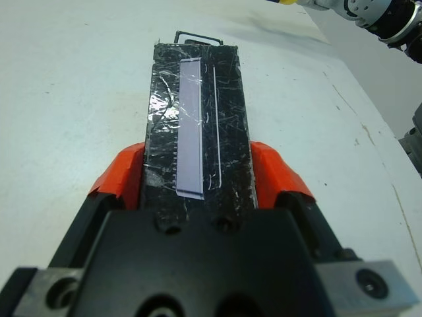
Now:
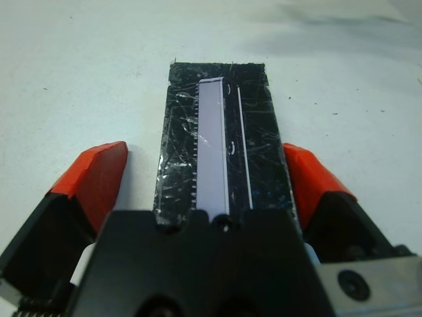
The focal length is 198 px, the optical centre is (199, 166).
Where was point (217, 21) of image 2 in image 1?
[209, 19]
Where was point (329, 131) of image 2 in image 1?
[262, 82]
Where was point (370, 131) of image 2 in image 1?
[285, 87]
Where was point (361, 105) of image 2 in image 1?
[284, 77]
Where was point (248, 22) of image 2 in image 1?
[229, 25]
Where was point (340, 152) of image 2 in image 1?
[265, 91]
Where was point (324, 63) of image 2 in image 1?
[270, 54]
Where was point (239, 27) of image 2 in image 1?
[222, 26]
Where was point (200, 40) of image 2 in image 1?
[196, 26]
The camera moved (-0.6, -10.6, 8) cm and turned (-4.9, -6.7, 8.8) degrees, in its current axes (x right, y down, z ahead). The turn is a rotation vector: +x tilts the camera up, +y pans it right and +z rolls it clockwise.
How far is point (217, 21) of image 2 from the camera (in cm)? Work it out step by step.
Match in image 1: (209, 19)
Lens distortion: small
With the camera's turn undone = (209, 19) rotated by (4.9, 6.7, -8.8) degrees = (208, -12)
Disparity in y = -12 − 21 = -33 px
Pixels from centre = -12 − 166 = -178 px
Depth = (focal length × move down − pixels from centre × move ahead) / disparity = (198 × (-10.6) − (-178) × 8) / (-33) = (-2098.8 − (-1424)) / (-33) = -674.8 / (-33) = 20.4 cm
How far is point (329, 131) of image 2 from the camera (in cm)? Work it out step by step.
Match in image 1: (262, 82)
Lens distortion: small
With the camera's turn undone = (262, 82) rotated by (4.9, 6.7, -8.8) degrees = (276, 46)
Disparity in y = 46 − 131 = -85 px
Pixels from centre = 46 − 166 = -120 px
Depth = (focal length × move down − pixels from centre × move ahead) / disparity = (198 × (-10.6) − (-120) × 8) / (-85) = (-2098.8 − (-960)) / (-85) = -1138.8 / (-85) = 13.4 cm
